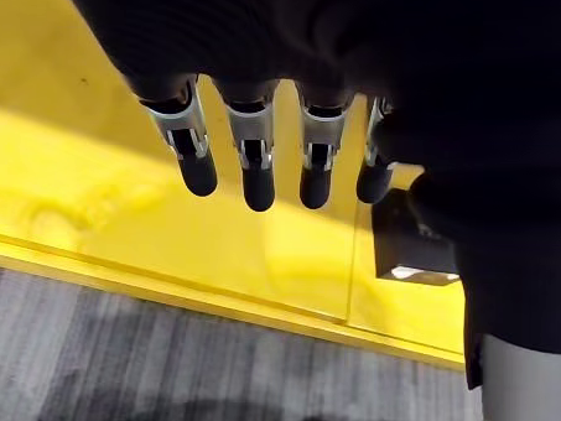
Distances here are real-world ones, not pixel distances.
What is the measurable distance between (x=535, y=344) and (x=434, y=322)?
392mm

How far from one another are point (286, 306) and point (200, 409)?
25.4 cm

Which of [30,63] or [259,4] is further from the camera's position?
[30,63]

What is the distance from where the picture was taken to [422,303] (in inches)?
16.48

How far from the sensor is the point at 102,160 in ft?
1.313

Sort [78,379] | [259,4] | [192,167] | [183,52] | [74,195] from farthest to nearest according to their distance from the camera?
[78,379], [74,195], [192,167], [183,52], [259,4]

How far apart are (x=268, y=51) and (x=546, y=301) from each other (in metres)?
0.074

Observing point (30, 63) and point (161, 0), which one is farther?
point (30, 63)

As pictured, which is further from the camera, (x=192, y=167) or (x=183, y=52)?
(x=192, y=167)

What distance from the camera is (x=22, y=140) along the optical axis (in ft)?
1.277

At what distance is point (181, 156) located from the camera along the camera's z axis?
6.60 inches

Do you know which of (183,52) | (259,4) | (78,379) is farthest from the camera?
(78,379)

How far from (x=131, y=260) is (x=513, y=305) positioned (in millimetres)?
356

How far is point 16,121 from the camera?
0.396m

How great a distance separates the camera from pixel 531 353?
62 millimetres

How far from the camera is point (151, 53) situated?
0.093 metres

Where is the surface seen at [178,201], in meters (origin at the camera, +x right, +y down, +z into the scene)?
(-0.103, -0.007, 0.402)

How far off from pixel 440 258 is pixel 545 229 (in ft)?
1.299

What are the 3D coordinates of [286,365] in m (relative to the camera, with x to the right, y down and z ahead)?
(0.008, 0.247, 0.563)

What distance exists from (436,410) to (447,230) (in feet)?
2.214

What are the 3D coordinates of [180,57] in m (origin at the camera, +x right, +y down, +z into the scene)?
(-0.023, -0.035, 0.094)

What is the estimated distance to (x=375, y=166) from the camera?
145mm

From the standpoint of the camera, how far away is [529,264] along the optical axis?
0.052m
